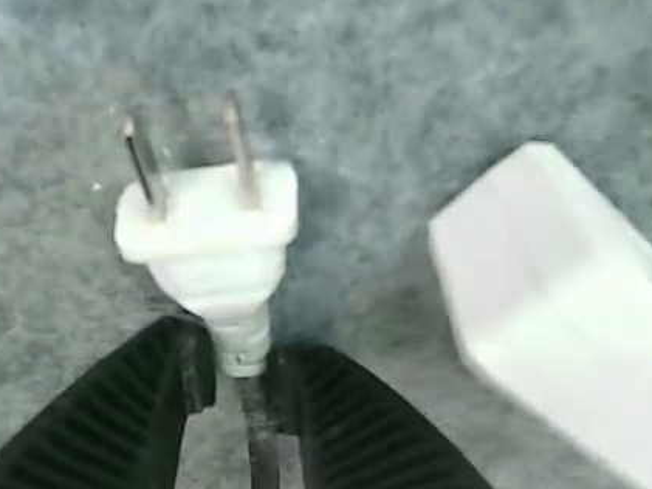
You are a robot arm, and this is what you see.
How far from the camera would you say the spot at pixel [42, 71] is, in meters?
0.088 m
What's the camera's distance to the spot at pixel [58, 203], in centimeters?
10.1 cm
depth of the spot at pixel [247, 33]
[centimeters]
8.4 cm
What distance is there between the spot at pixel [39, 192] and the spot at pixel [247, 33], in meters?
0.040 m
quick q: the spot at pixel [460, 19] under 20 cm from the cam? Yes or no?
yes
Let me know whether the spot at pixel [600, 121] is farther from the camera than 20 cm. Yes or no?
no
